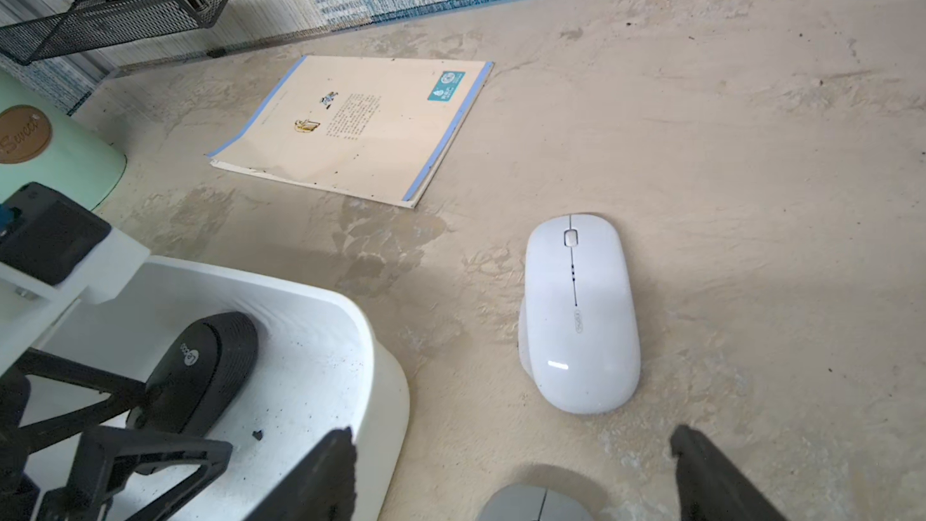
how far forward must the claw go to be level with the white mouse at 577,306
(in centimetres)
12.1 cm.
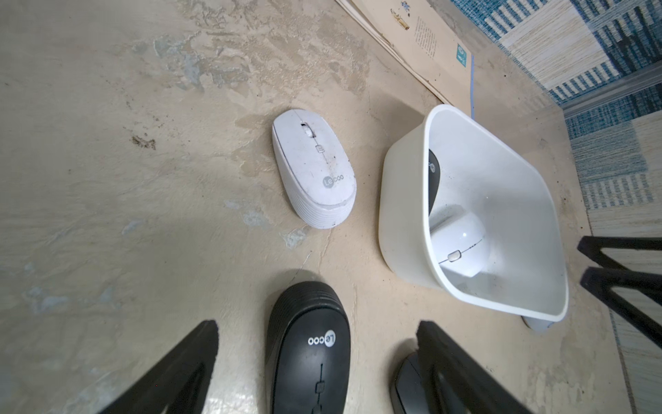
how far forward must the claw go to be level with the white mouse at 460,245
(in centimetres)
13.5 cm.
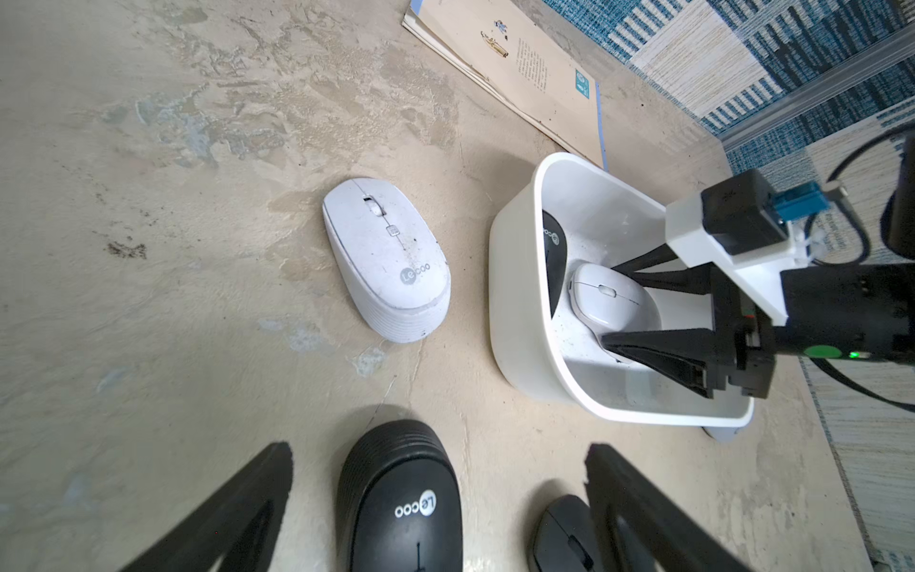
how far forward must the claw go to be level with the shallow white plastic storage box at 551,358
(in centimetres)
6.6 cm.
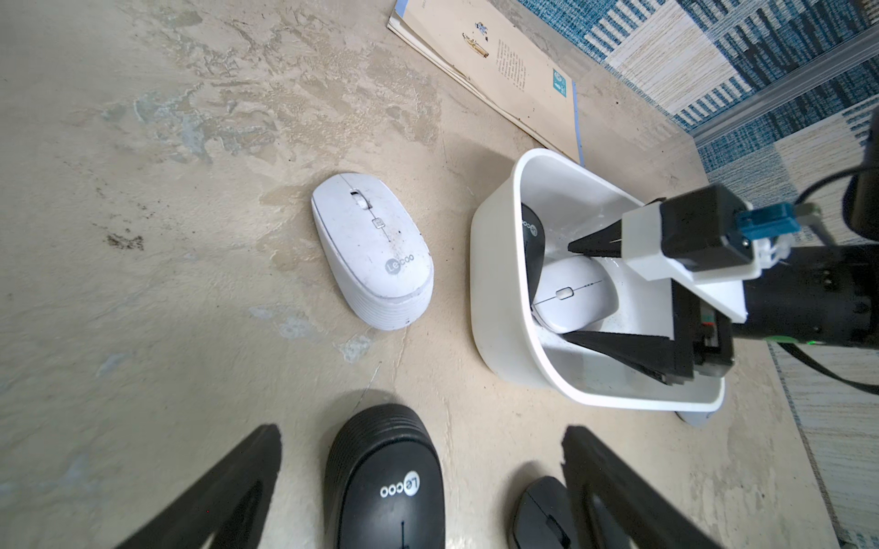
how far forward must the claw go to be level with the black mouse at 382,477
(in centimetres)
2.2 cm.
